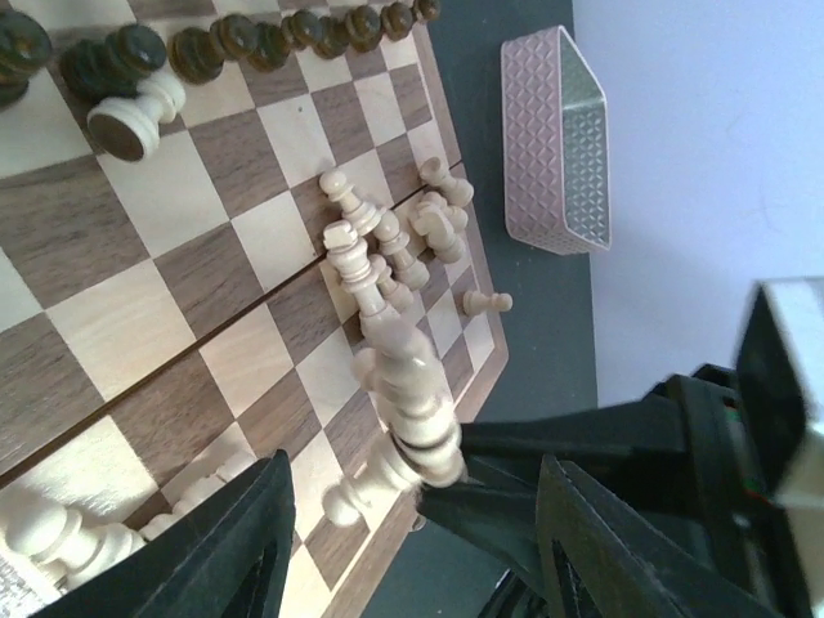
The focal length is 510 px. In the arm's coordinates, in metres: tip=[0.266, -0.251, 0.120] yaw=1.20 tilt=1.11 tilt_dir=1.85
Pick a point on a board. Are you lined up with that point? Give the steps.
Board: pixel (178, 321)
Going straight down, the gripper lands at: (156, 448)
Error right in the image ≈ 0.003 m
Error up in the image ≈ 0.037 m
Image right, in the arm's axes = (cos(yaw), sin(yaw)) = (cos(1.20), sin(1.20)) = (0.362, 0.932)
Image up, in the arm's axes = (-sin(yaw), cos(yaw)) = (-0.932, 0.362)
Move = error right × image right + error up × image up = 0.003 × (0.362, 0.932) + 0.037 × (-0.932, 0.362) = (-0.033, 0.016) m
New position = tip + move = (0.266, -0.251) + (-0.033, 0.016) = (0.233, -0.235) m
Length of the move = √((-0.033)² + 0.016²) = 0.037 m
Lined up (within 0.02 m)? 0.037 ≥ 0.02, so no
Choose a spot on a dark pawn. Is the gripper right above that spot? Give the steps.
Dark pawn: pixel (198, 52)
Going straight down, the gripper lands at: (156, 448)
Error right in the image ≈ -0.005 m (measured in the arm's xy plane; from this camera angle, the point appears right of the landing spot)
Error up in the image ≈ 0.114 m
Image right, in the arm's axes = (cos(yaw), sin(yaw)) = (cos(1.20), sin(1.20)) = (0.362, 0.932)
Image up, in the arm's axes = (-sin(yaw), cos(yaw)) = (-0.932, 0.362)
Move = error right × image right + error up × image up = -0.005 × (0.362, 0.932) + 0.114 × (-0.932, 0.362) = (-0.108, 0.037) m
New position = tip + move = (0.266, -0.251) + (-0.108, 0.037) = (0.158, -0.214) m
Length of the move = √((-0.108)² + 0.037²) = 0.114 m
Lined up (within 0.02 m)? 0.114 ≥ 0.02, so no
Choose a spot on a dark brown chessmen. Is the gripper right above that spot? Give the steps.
Dark brown chessmen: pixel (98, 70)
Going straight down, the gripper lands at: (156, 448)
Error right in the image ≈ -0.030 m
Error up in the image ≈ 0.094 m
Image right, in the arm's axes = (cos(yaw), sin(yaw)) = (cos(1.20), sin(1.20)) = (0.362, 0.932)
Image up, in the arm's axes = (-sin(yaw), cos(yaw)) = (-0.932, 0.362)
Move = error right × image right + error up × image up = -0.030 × (0.362, 0.932) + 0.094 × (-0.932, 0.362) = (-0.098, 0.006) m
New position = tip + move = (0.266, -0.251) + (-0.098, 0.006) = (0.168, -0.245) m
Length of the move = √((-0.098)² + 0.006²) = 0.098 m
Lined up (within 0.02 m)? 0.098 ≥ 0.02, so no
